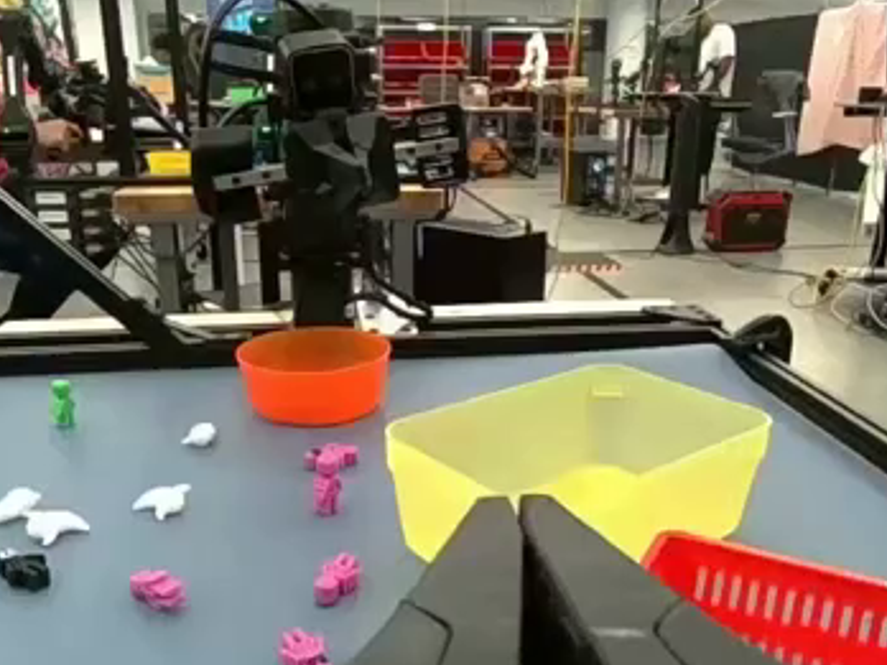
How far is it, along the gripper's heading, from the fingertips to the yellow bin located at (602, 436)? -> roughly 385 millimeters
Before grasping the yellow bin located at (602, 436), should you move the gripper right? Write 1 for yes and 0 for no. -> 1
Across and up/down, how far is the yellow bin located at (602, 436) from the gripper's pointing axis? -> 95 millimeters right, 139 millimeters down
